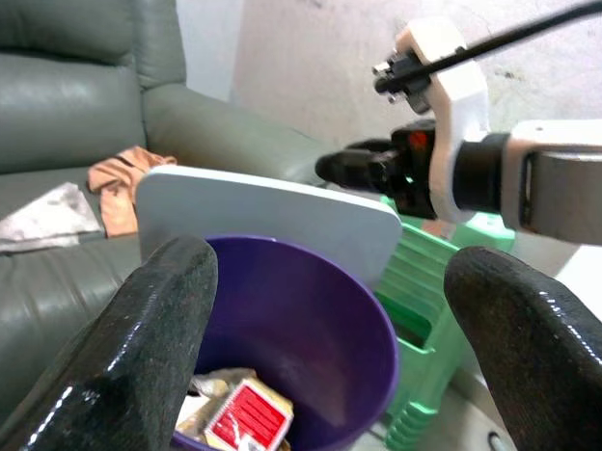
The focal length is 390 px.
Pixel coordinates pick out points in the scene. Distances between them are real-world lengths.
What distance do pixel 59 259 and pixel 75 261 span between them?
0.025 metres

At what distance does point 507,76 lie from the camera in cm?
89.9

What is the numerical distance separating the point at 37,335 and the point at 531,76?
3.453 feet

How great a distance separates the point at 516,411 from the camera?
74 mm

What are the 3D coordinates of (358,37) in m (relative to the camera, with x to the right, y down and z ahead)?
(0.168, -0.551, 1.142)

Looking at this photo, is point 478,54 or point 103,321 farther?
point 478,54

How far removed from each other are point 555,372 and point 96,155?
1.014 meters

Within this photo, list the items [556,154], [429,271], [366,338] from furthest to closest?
1. [429,271]
2. [366,338]
3. [556,154]

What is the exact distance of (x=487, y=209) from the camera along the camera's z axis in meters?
0.222

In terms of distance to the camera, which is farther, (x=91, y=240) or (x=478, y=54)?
(x=91, y=240)

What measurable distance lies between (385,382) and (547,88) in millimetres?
802

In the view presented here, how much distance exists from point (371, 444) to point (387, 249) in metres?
0.573

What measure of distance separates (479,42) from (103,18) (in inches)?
38.59

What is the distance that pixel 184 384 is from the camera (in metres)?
0.082

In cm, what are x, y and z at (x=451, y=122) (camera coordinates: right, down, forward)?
(8.2, -5.5, 21.1)

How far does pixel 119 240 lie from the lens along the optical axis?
0.702 m

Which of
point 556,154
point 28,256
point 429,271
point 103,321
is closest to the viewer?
point 103,321

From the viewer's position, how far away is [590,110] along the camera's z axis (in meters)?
0.809

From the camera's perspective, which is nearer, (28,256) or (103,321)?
(103,321)

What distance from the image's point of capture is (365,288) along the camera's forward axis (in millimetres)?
479

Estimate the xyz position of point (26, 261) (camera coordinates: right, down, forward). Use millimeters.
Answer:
(-418, 55, 598)

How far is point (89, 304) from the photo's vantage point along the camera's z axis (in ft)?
1.865

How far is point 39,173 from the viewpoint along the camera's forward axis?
84.1 centimetres
